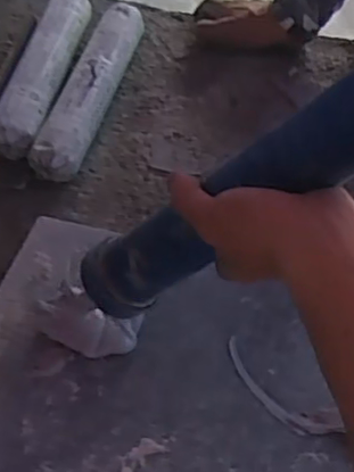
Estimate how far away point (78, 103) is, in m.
0.740
